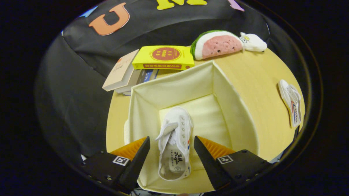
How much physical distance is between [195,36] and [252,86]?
555 millimetres

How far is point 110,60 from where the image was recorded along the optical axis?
0.58 meters

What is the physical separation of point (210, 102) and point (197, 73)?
0.13 m

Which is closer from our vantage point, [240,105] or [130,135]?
[240,105]

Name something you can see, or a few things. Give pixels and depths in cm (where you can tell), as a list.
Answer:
- watermelon plush [217, 44]: 30.9 cm
- table [257, 76]
- small white plush [253, 42]
- storage box [234, 108]

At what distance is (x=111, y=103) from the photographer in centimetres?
46.5

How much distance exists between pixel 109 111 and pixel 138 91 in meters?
0.37

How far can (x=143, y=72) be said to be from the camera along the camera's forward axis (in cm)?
40.4

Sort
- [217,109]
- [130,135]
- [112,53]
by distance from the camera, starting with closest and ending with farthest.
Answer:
[130,135] < [217,109] < [112,53]

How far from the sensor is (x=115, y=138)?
319mm

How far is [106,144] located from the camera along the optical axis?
31.2 cm

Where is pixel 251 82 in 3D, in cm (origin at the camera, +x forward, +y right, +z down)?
(26.3, 30.3, -7.2)

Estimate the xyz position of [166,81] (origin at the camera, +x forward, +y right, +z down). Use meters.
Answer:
(0.200, -0.018, -0.042)

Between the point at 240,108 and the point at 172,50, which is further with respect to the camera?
the point at 172,50

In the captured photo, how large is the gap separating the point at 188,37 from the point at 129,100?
621 mm

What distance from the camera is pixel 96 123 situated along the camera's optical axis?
531 millimetres

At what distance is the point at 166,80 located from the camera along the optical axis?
0.20m

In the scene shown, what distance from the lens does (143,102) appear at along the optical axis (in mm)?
238
